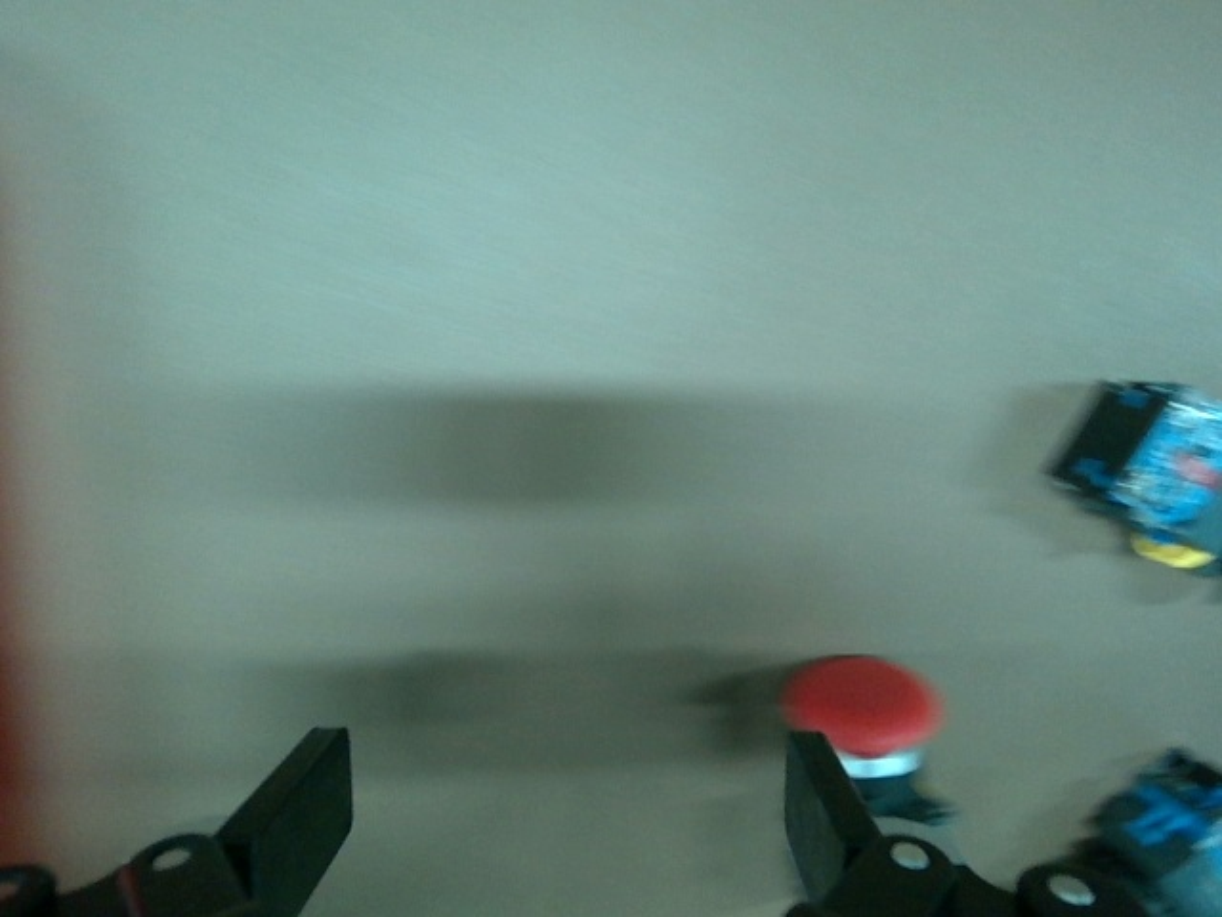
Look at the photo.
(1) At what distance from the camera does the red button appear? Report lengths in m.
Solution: 0.215 m
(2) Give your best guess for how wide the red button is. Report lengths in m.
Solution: 0.030 m
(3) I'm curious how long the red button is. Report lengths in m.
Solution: 0.042 m
